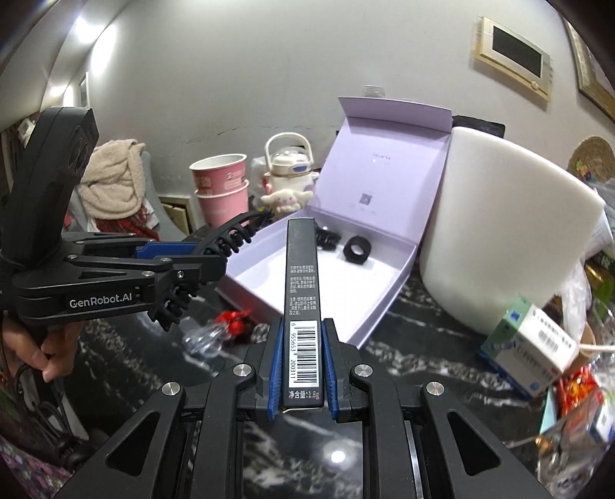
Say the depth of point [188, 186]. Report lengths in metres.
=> Close to 0.939 metres.
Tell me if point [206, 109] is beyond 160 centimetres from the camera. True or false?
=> false
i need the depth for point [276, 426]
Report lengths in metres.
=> 0.189 metres.
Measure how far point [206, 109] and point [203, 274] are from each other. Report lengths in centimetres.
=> About 83.3 centimetres apart.
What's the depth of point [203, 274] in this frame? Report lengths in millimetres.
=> I'd estimate 152 millimetres.
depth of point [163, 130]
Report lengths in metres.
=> Roughly 0.821 metres.
